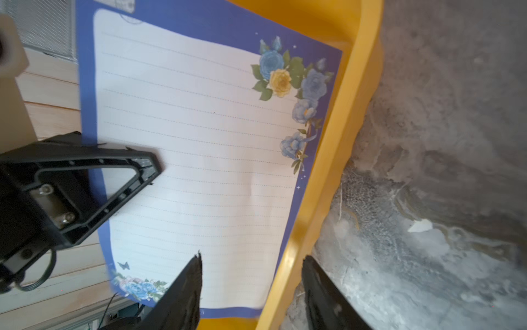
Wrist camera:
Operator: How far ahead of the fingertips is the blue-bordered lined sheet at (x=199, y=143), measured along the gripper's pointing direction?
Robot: 57 millimeters
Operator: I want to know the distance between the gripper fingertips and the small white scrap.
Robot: 106 millimeters
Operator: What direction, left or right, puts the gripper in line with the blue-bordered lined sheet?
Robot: left
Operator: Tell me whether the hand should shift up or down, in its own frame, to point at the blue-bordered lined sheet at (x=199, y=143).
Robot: up
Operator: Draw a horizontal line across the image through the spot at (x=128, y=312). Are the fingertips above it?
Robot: yes
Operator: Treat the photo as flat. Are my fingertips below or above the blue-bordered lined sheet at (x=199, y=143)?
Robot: below
